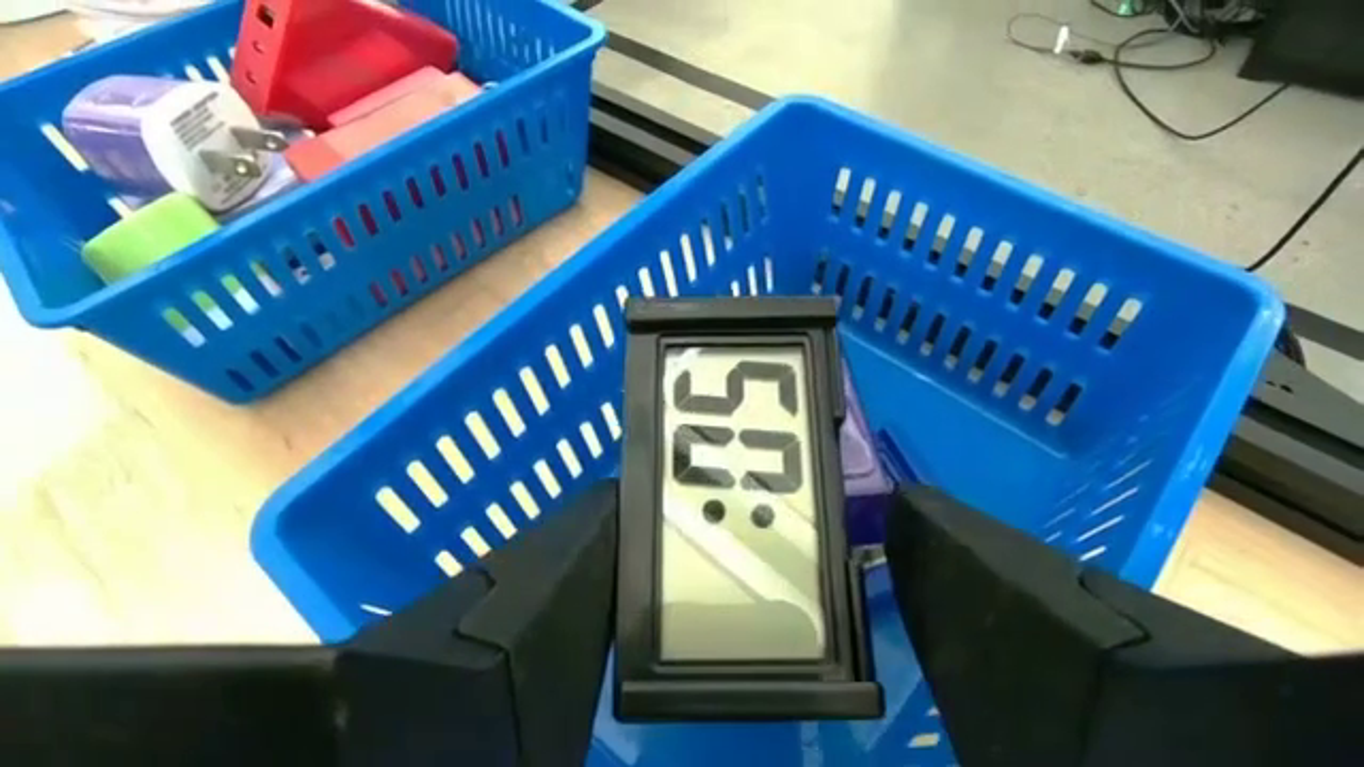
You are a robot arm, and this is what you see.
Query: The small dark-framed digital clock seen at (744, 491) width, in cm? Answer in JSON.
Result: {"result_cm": 3.0}
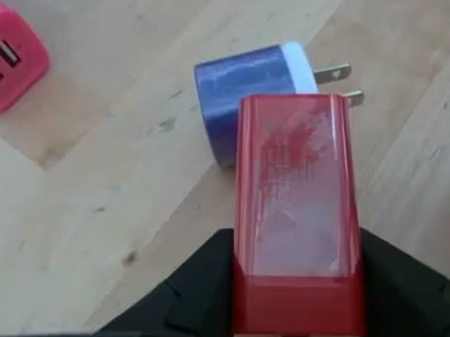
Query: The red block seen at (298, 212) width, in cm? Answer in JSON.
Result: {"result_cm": 2.5}
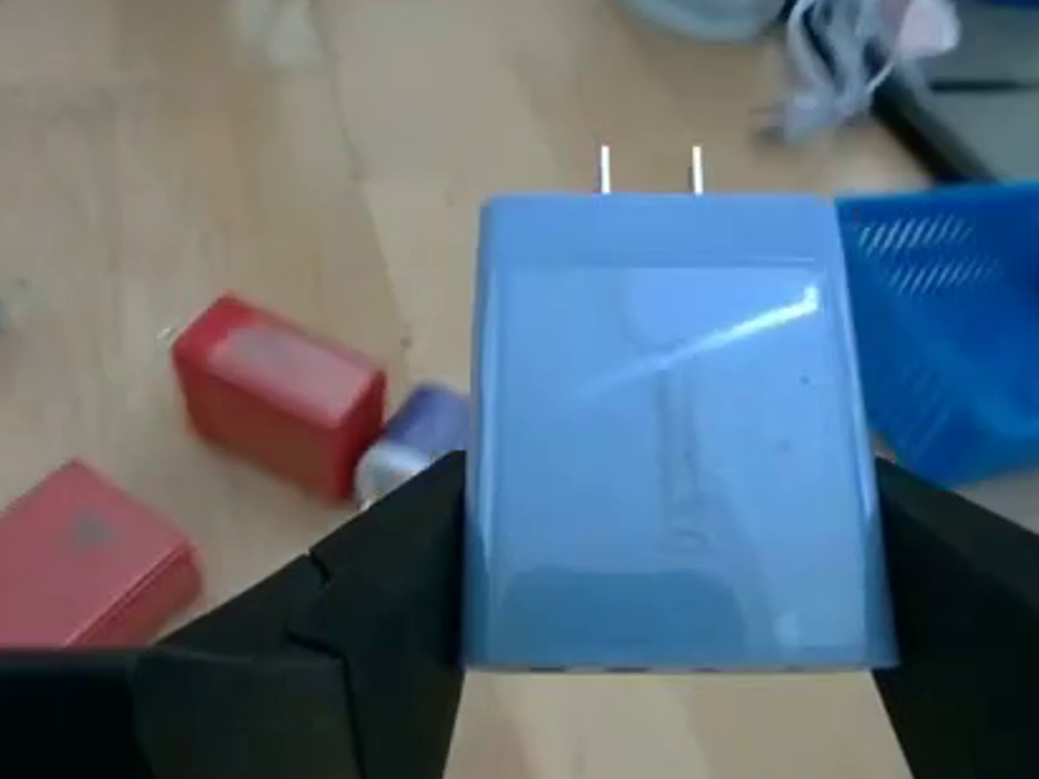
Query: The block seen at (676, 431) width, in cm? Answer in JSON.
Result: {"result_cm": 4.3}
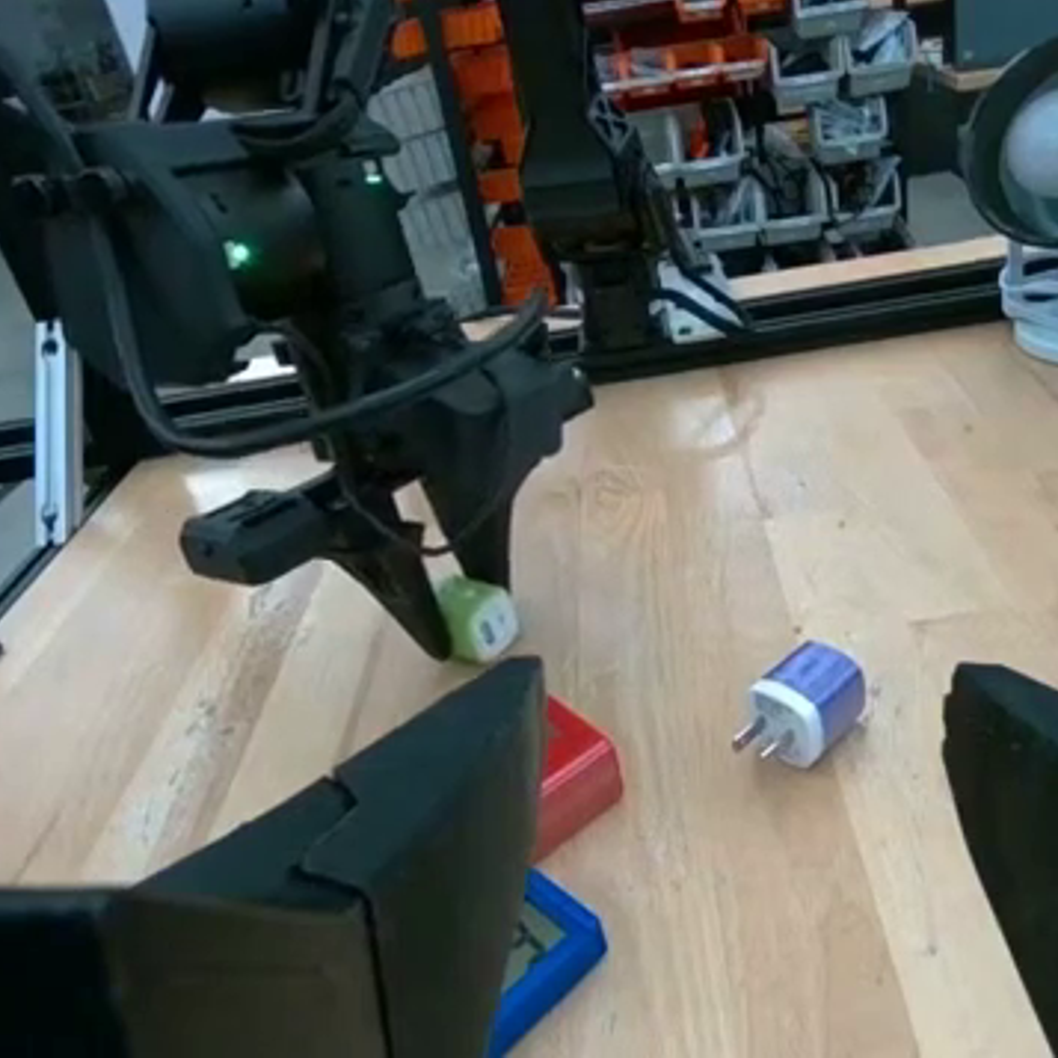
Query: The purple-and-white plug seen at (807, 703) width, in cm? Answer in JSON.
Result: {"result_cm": 4.3}
